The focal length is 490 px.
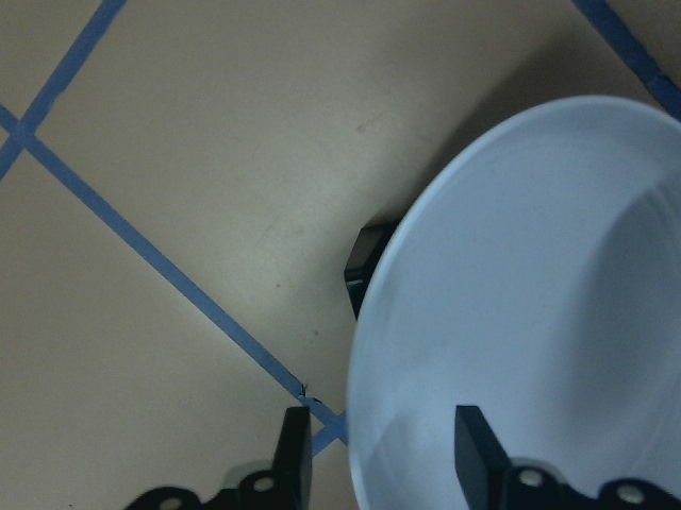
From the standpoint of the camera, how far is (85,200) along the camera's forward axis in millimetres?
266

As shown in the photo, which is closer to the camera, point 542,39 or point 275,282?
point 542,39

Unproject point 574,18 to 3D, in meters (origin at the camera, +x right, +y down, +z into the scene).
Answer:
(0.101, -0.105, 0.215)

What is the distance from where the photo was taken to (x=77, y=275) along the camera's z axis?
0.279 metres

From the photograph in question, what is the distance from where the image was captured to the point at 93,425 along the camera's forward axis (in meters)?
0.306

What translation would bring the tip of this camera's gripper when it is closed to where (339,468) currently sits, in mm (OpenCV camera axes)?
(-14, 69, 134)

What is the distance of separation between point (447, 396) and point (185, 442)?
0.568 feet

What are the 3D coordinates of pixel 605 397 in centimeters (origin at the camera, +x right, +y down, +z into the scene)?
(12.4, 6.7, 23.3)

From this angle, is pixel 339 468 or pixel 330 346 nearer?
pixel 330 346

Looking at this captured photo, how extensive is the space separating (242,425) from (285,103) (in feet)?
0.610

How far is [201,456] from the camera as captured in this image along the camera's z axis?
30.3cm

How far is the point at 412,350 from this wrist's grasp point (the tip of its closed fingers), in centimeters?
5.3

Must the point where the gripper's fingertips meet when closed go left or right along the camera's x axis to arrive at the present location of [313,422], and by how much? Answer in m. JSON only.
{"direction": "left", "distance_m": 0.030}

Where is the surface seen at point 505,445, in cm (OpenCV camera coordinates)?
(7.7, 8.9, 23.3)

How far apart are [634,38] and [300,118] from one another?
0.503 ft

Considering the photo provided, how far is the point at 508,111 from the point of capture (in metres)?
0.229

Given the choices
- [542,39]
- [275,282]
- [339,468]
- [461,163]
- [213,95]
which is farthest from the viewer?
[339,468]

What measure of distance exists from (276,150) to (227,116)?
0.096 feet

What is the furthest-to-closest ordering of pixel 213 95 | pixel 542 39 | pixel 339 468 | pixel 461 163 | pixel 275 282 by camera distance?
pixel 339 468 → pixel 275 282 → pixel 213 95 → pixel 542 39 → pixel 461 163

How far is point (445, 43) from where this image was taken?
8.83 inches

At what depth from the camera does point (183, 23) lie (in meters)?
0.235

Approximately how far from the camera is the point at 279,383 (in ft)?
0.928

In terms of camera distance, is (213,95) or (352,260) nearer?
(352,260)

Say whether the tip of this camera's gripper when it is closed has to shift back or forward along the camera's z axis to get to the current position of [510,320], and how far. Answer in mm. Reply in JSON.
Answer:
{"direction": "forward", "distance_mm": 62}

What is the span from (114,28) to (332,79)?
4.33 inches

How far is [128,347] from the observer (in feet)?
0.946

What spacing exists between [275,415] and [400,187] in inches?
5.97
